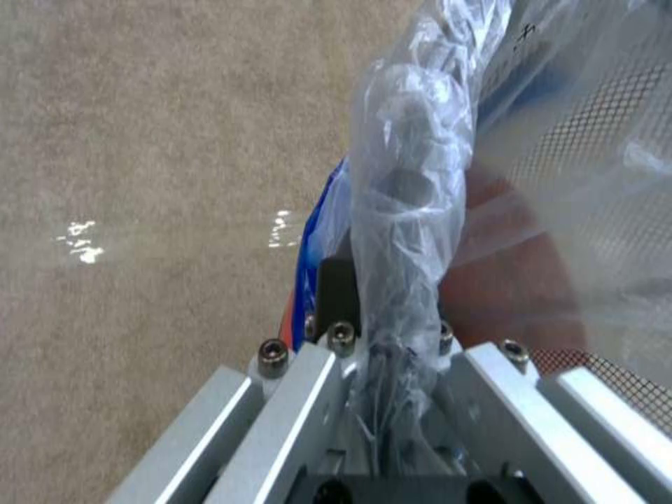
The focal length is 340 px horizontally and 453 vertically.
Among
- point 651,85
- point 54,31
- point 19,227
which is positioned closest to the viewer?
point 651,85

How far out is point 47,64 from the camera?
474 mm

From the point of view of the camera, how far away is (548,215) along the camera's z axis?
198 millimetres

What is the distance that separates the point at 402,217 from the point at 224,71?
54.8cm

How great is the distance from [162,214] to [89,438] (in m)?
0.209

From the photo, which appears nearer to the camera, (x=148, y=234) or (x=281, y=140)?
(x=148, y=234)

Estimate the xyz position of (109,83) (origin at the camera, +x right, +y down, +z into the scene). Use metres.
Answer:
(-0.326, -0.181, 0.492)

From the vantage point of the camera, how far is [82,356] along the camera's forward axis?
1.215ft

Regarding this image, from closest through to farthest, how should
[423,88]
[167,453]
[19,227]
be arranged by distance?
[167,453] → [423,88] → [19,227]

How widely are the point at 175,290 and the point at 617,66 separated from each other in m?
0.433

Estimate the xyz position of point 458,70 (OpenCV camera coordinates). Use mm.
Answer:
(39, -43, 108)

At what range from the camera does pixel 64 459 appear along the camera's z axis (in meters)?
0.337

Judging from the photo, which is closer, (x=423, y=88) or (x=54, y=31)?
(x=423, y=88)

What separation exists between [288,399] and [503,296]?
0.191 m

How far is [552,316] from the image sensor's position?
20.8cm

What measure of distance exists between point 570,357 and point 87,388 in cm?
44.0

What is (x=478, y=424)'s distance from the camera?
0.079 metres

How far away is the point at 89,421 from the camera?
0.353 meters

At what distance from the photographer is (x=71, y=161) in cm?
43.8

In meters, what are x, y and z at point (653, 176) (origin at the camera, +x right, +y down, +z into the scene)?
(0.150, -0.026, 0.160)

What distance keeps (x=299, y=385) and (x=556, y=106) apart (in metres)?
0.169

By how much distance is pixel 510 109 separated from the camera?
0.584 ft

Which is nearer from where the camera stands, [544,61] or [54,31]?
[544,61]
